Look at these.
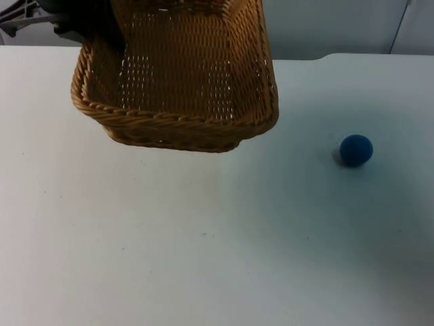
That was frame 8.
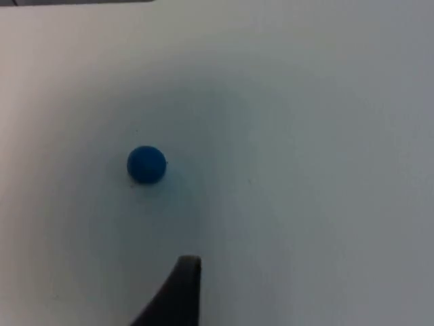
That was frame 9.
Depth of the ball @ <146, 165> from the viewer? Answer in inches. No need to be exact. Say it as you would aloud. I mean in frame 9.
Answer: Eighteen inches
